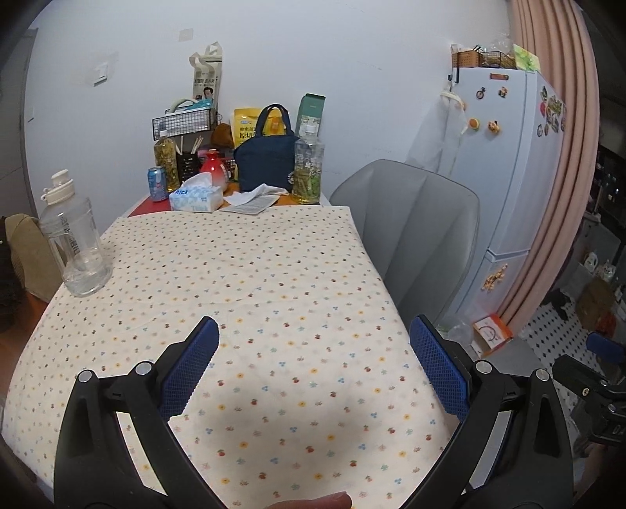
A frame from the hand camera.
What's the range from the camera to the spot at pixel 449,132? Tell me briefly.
38.5in, roughly.
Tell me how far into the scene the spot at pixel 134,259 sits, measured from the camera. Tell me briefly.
15.9in.
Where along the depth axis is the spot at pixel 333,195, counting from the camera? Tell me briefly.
It's about 29.3in away.
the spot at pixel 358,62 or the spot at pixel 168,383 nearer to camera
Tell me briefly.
The spot at pixel 168,383 is closer to the camera.
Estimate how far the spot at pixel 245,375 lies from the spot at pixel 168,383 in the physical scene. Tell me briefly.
8.5in or so.
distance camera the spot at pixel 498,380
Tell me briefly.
It's roughly 2.1in from the lens.
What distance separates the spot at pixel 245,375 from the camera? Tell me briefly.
9.7in from the camera.
